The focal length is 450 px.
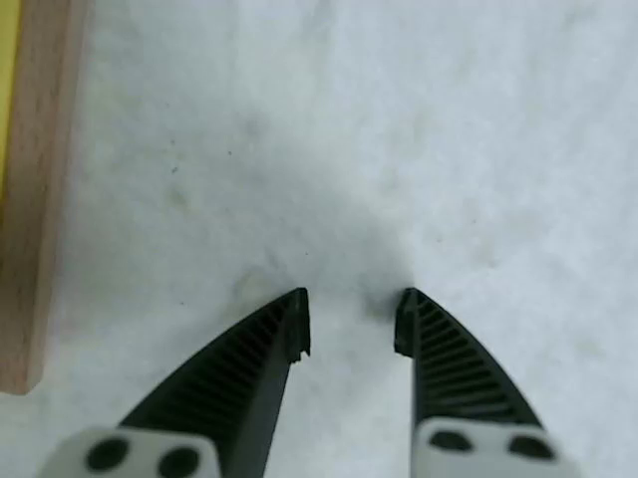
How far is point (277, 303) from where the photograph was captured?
0.12 metres

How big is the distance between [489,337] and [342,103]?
80 mm

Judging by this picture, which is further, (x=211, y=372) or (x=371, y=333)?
(x=371, y=333)

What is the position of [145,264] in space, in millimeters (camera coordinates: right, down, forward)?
(-49, 7, 121)

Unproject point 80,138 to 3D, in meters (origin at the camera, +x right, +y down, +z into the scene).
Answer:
(-0.061, -0.025, 0.112)

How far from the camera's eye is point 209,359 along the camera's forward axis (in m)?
0.10

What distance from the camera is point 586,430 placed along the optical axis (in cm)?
14.5

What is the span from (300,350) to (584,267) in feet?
0.27

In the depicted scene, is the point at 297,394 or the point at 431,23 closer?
the point at 431,23

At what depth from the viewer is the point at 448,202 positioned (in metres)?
0.12

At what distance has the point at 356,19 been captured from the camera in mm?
106

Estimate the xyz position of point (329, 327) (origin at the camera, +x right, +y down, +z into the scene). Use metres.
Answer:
(0.001, 0.026, 0.130)

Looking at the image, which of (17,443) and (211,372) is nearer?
(211,372)

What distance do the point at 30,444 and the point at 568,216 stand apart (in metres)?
0.17

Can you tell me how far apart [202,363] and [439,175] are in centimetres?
7.4

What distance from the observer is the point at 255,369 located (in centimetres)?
9.6

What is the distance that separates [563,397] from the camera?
141 millimetres

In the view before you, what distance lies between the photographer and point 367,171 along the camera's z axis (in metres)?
0.12

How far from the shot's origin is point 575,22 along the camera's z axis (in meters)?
0.11

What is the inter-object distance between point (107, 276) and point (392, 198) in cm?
7.9

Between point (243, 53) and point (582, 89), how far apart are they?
0.09 m
